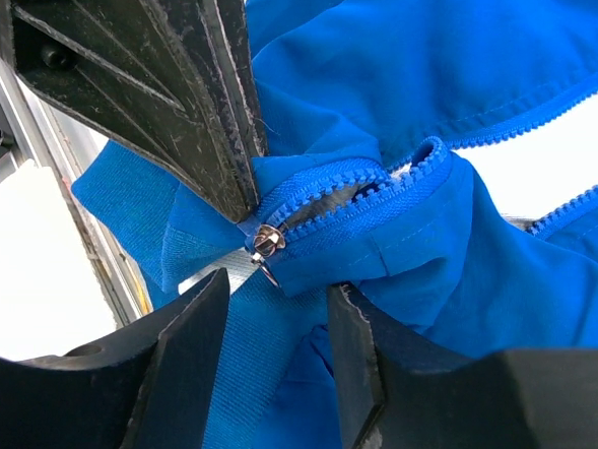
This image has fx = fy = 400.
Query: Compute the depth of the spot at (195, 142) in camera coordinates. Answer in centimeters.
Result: Roughly 11.6 centimeters.
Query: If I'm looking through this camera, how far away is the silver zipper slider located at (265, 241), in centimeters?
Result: Close to 12.7 centimeters.
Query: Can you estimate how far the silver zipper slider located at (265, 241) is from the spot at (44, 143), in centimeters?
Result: Best guess: 26.9 centimeters.
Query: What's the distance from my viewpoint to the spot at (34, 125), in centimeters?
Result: Approximately 31.0 centimeters.
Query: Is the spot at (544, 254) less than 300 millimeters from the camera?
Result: yes
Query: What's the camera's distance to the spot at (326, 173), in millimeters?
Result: It's roughly 116 millimeters from the lens.
